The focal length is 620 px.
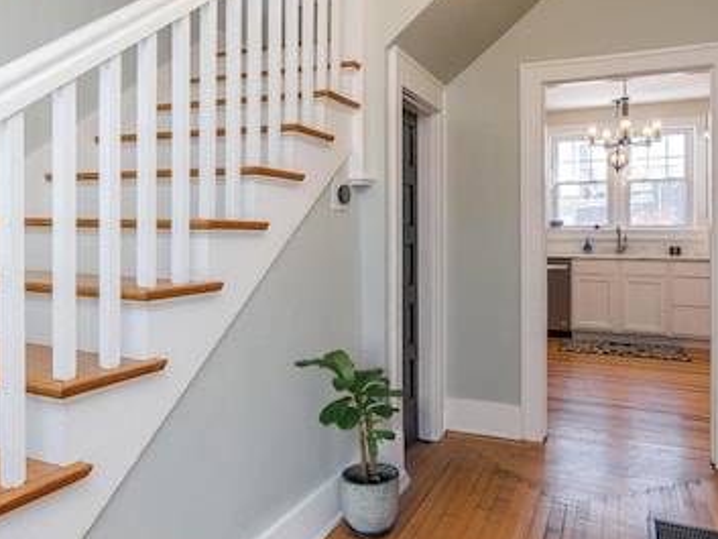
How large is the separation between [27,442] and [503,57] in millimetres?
3174

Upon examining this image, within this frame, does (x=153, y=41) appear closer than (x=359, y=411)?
Yes

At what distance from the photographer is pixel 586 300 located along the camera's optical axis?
7074 mm

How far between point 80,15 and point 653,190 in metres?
6.79

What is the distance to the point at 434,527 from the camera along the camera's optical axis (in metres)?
2.64

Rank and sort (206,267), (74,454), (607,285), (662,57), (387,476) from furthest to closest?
1. (607,285)
2. (662,57)
3. (387,476)
4. (206,267)
5. (74,454)

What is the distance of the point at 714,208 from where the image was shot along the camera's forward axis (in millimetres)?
3260

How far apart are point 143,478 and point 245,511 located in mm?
537

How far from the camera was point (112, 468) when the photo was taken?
1.43 meters

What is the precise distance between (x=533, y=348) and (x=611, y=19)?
6.05 feet

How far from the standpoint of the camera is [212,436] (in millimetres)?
1823

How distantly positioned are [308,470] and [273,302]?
2.33 feet

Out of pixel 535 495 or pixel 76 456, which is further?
pixel 535 495

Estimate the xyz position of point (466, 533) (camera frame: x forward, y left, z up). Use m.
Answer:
(2.60, -0.41, -1.04)

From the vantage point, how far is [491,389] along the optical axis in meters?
3.75

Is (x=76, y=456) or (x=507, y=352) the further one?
(x=507, y=352)

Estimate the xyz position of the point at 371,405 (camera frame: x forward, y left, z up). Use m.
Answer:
(2.46, -0.04, -0.52)

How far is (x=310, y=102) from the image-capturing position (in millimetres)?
2347

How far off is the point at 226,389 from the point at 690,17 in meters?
2.97

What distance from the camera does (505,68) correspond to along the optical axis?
142 inches

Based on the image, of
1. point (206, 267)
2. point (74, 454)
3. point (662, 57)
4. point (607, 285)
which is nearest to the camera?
point (74, 454)

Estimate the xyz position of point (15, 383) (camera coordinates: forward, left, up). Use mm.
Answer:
(1177, 673, -221)

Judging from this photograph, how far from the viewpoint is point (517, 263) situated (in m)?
3.63
